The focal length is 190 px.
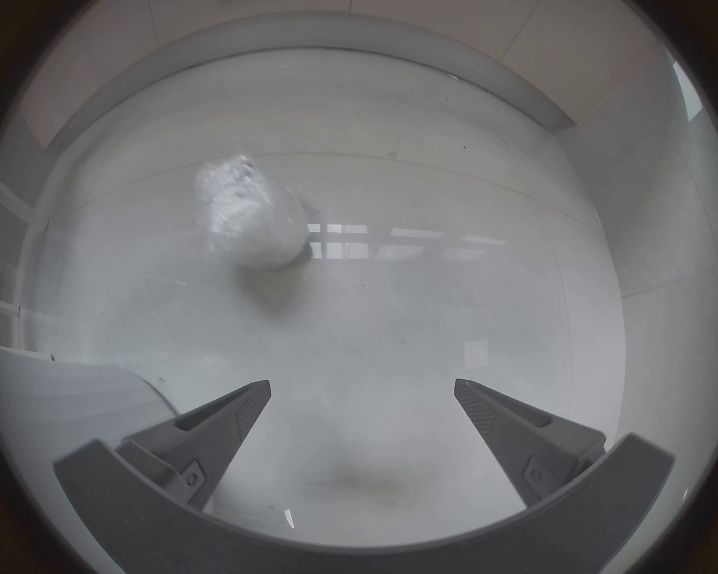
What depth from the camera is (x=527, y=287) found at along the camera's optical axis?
0.648ft

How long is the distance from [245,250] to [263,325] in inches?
2.55

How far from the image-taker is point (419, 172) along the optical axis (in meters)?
0.202

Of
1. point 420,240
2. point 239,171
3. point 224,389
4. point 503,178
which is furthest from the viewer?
point 503,178

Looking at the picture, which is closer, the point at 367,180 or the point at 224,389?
the point at 224,389

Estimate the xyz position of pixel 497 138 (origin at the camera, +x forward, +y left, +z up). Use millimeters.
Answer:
(275, -277, 298)

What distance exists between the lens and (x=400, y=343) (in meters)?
0.155

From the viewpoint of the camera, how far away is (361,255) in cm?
16.6

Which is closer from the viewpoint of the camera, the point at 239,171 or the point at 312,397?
the point at 239,171

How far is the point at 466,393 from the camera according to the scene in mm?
80

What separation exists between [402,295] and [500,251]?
0.145 meters

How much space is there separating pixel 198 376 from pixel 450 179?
0.334 meters

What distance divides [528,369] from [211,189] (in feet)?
1.128

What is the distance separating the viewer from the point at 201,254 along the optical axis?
0.143 metres

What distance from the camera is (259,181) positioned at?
98mm

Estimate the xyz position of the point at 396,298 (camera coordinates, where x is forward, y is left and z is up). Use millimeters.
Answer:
(164, -32, -9)

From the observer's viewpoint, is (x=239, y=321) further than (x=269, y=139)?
No

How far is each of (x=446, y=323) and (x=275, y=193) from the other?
170 millimetres

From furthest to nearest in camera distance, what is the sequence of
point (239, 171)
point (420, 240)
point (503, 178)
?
1. point (503, 178)
2. point (420, 240)
3. point (239, 171)

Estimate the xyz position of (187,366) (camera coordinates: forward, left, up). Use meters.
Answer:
(0.121, 0.143, -0.066)

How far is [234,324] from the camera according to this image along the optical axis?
0.136 metres

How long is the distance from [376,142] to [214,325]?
26.1cm

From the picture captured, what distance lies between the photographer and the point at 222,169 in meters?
0.094
